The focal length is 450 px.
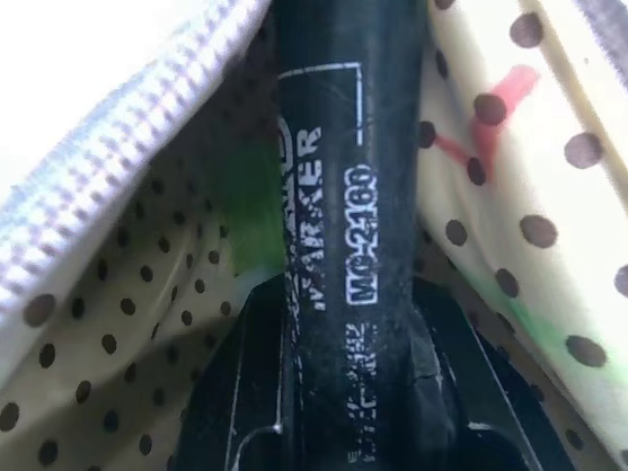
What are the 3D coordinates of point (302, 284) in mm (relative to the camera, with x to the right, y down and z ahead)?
(-2, 7, 63)

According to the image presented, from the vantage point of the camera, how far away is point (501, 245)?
0.074m

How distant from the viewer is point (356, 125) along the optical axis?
5.8cm

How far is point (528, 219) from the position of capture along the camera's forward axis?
68 millimetres

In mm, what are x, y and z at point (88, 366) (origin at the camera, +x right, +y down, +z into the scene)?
(-43, 25, 82)

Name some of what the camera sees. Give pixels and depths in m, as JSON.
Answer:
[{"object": "black marker", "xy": [348, 144], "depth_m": 0.058}]

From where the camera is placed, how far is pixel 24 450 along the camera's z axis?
70mm

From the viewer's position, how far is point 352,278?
0.199 ft

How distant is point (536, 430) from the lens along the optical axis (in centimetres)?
5.9

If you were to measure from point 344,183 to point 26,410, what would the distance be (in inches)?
2.51

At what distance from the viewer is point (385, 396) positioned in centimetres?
6.3

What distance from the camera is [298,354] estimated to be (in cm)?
6.6

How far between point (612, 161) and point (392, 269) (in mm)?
30

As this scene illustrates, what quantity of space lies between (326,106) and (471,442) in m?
0.048
